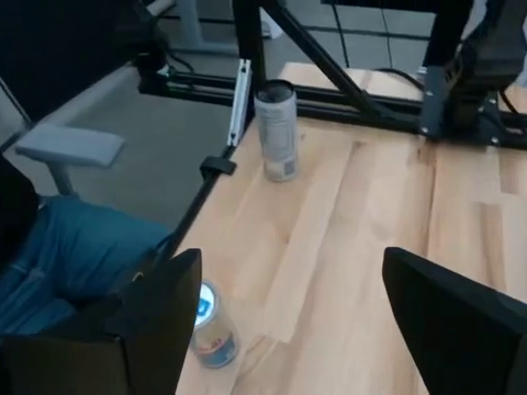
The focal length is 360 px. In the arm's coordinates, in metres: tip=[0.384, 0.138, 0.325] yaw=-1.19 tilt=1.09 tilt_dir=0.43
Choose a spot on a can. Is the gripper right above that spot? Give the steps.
Can: at (277, 98)
Spot straight below the gripper: below the image
Gap right in the image ≈ -0.011 m
Gap up in the image ≈ 0.358 m
Image right, in the arm's axes = (cos(yaw), sin(yaw)) = (cos(-1.19), sin(-1.19)) = (0.372, -0.928)
Image up, in the arm's axes = (-sin(yaw), cos(yaw)) = (0.928, 0.372)
Move = gap right · image right + gap up · image up = -0.011 · (0.372, -0.928) + 0.358 · (0.928, 0.372) = (0.328, 0.143) m
Goal = tip + move = (0.384, 0.138) + (0.328, 0.143) = (0.712, 0.281) m
Length of the move = √(0.328² + 0.143²) = 0.358 m
Lined up (within 0.02 m)? 0.358 ≥ 0.02, so no
